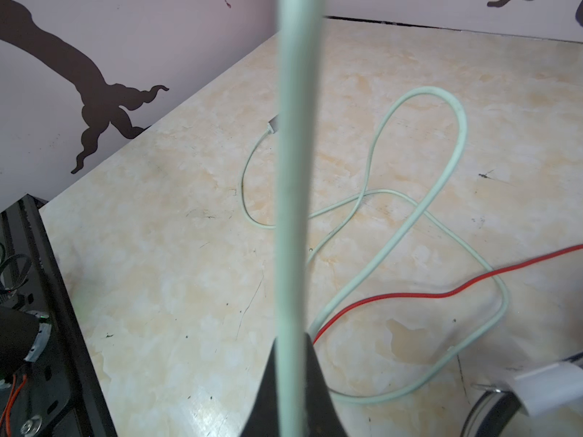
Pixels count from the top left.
Can you tell me whether pixel (43,196) or pixel (117,367) is closer to the camera?
=> Pixel (117,367)
Depth to pixel (534,68), please.
=> 338 mm
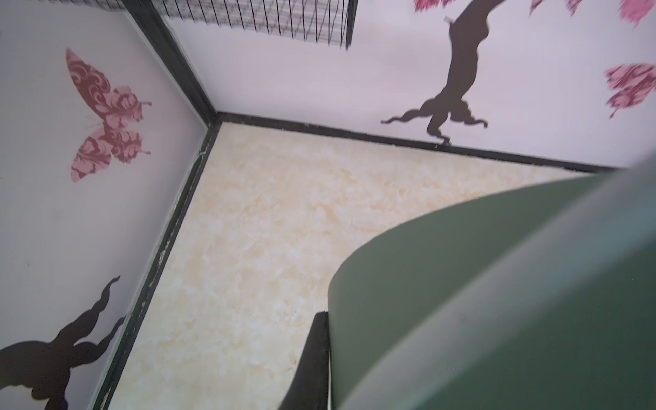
Can you tell me whether pixel (273,166) or pixel (72,89) is closer to the camera?
=> Pixel (72,89)
Depth to pixel (168,87), please.
=> 494 mm
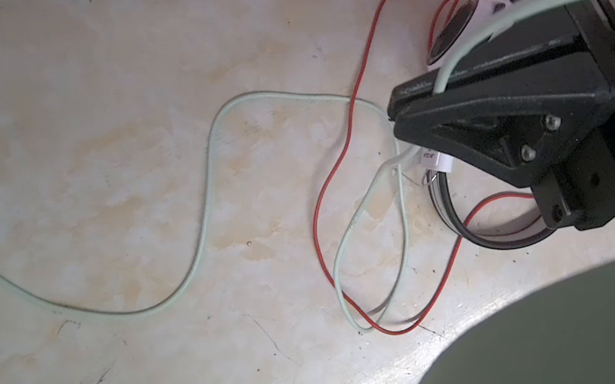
Depth to pixel (56,93), please.
=> 409 mm
